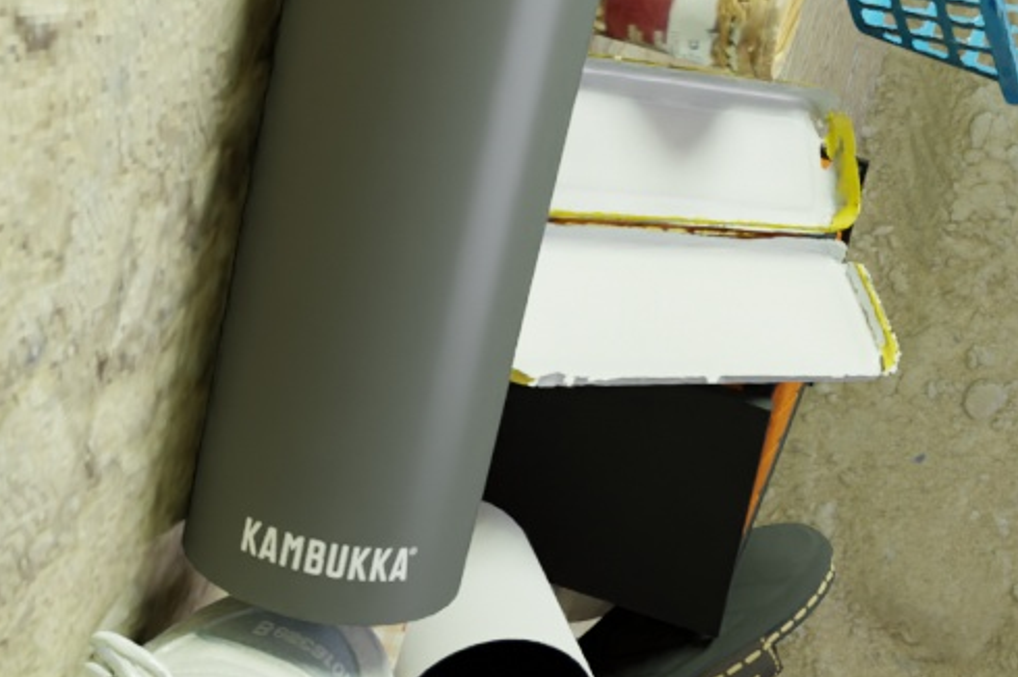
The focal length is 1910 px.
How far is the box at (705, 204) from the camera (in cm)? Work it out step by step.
Edges: (513, 358), (899, 358)
Actual size ≈ 14.5 cm
Size in the image = 899 − 513 = 386 px
Distance = focal length × actual size / size in the image = 1910 × 14.5 / 386 = 71.7 cm
